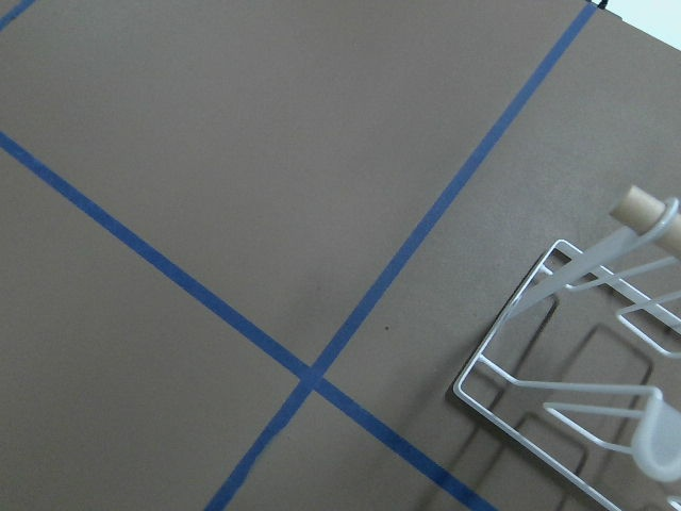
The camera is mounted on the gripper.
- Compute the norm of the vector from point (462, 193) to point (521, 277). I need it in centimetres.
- Approximately 7.5 cm.
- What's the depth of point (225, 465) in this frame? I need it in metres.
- Somewhere near 0.307 m.
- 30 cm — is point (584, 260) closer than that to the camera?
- Yes
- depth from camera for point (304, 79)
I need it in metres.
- About 0.403 m from the camera.
